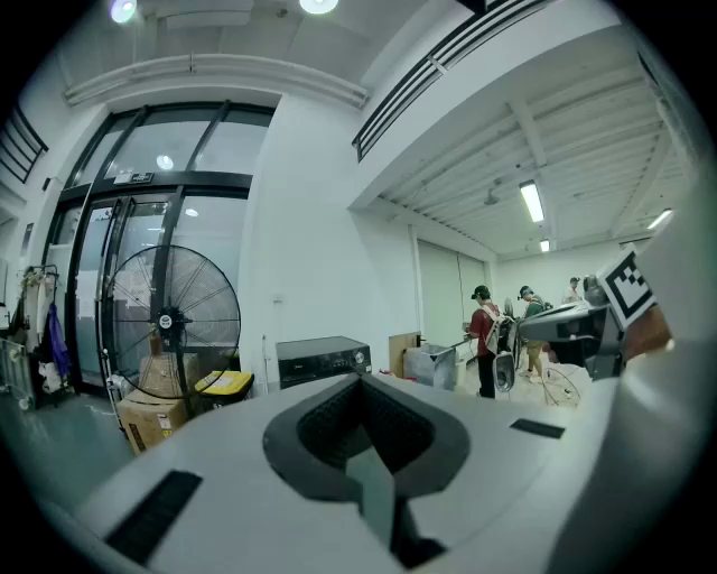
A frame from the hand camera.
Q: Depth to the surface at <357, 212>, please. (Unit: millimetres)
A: 2166 mm
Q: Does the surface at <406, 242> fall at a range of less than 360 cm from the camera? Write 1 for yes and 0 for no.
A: 1
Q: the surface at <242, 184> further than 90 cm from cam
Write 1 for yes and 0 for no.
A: 1
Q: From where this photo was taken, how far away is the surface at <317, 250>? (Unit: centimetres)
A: 183.1 cm
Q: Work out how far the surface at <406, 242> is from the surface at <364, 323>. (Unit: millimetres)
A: 1450 mm
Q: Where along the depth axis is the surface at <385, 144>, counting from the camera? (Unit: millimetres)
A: 1390 mm
